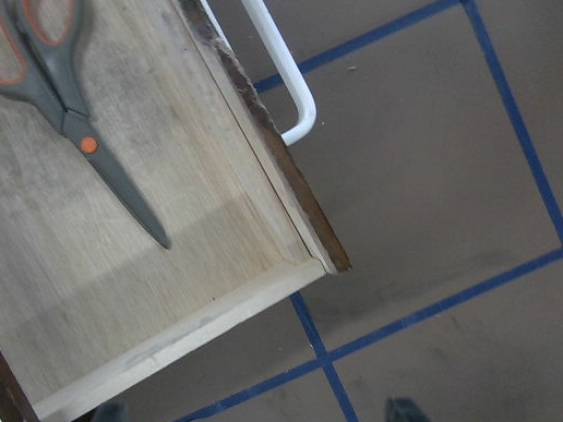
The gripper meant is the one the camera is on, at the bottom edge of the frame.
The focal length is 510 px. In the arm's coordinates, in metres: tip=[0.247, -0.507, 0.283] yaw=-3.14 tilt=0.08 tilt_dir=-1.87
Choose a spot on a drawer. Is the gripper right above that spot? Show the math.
Drawer: at (64, 305)
Where the gripper would land: (224, 293)
Gap right in the image ≈ -0.106 m
Gap up in the image ≈ 0.012 m (as if seen from straight overhead; perspective puts the point's pixel below the landing spot)
Image right, in the arm's axes = (cos(yaw), sin(yaw)) = (cos(-3.14), sin(-3.14)) = (-1.000, -0.002)
Image up, in the arm's axes = (-sin(yaw), cos(yaw)) = (0.002, -1.000)
Move = gap right × image right + gap up × image up = -0.106 × (-1.000, -0.002) + 0.012 × (0.002, -1.000) = (0.106, -0.012) m
Target = tip + move = (0.247, -0.507) + (0.106, -0.012) = (0.353, -0.519) m
Length of the move = √(0.106² + (-0.012)²) = 0.107 m
Lined up (within 0.02 m)? 0.107 ≥ 0.02, so no
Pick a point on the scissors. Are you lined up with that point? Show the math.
Scissors: at (45, 83)
Where the gripper would land: (224, 293)
Gap right in the image ≈ -0.111 m
Gap up in the image ≈ 0.149 m
Image right, in the arm's axes = (cos(yaw), sin(yaw)) = (cos(-3.14), sin(-3.14)) = (-1.000, -0.002)
Image up, in the arm's axes = (-sin(yaw), cos(yaw)) = (0.002, -1.000)
Move = gap right × image right + gap up × image up = -0.111 × (-1.000, -0.002) + 0.149 × (0.002, -1.000) = (0.111, -0.149) m
Target = tip + move = (0.247, -0.507) + (0.111, -0.149) = (0.358, -0.656) m
Length of the move = √(0.111² + (-0.149)²) = 0.186 m
Lined up (within 0.02 m)? 0.186 ≥ 0.02, so no
